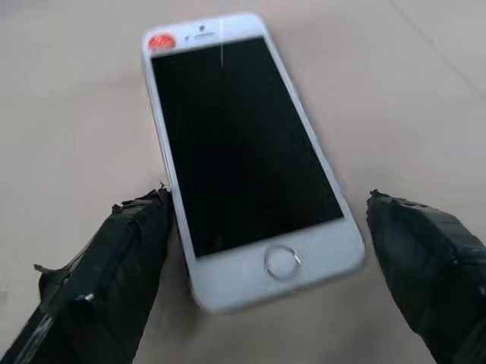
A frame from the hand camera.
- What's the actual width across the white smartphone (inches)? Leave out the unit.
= 2.2
